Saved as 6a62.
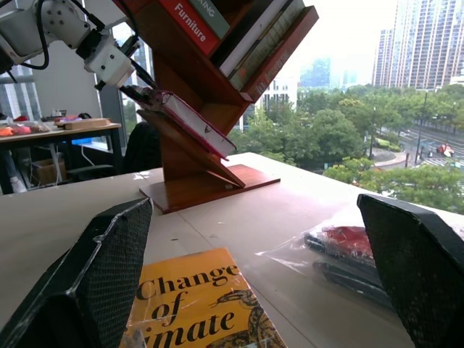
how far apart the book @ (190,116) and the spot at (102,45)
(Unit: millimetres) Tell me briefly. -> Somewhere around 171mm.
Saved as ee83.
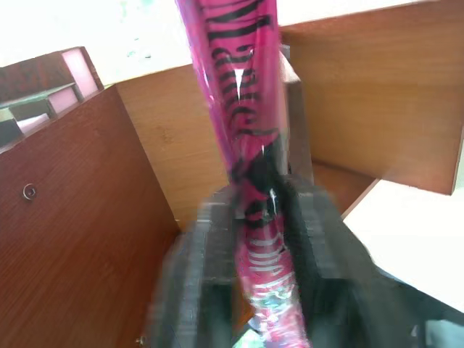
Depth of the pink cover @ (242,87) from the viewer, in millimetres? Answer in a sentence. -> The depth is 77mm.
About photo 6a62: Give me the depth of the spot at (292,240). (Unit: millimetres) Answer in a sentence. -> The depth is 419mm.
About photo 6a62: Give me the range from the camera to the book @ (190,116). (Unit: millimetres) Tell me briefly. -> Somewhere near 492mm.
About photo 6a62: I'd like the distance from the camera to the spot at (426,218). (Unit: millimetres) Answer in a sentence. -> I'd say 71mm.
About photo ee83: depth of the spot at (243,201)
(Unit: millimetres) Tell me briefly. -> Somewhere near 90mm.
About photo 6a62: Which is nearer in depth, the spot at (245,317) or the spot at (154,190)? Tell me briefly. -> The spot at (245,317).
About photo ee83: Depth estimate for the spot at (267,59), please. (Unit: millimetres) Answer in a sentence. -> That's 75mm.
